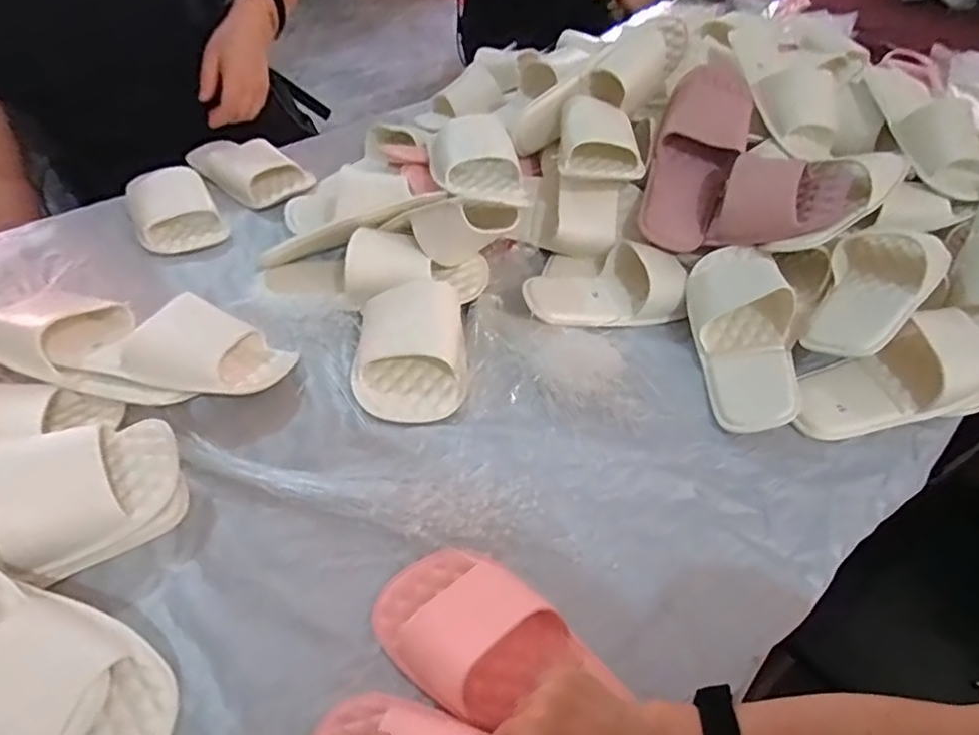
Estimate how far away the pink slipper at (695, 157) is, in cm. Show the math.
Opposite edges: (732, 64), (656, 247)
True span across the view ≈ 23.3 cm
Span in the image = √((732 - 656)² + (247 - 64)²) = 198 px
Focal length ≈ 590 px
Distance = focal length × true span / span in the image = 590 × 23.3 / 198 = 69.4 cm
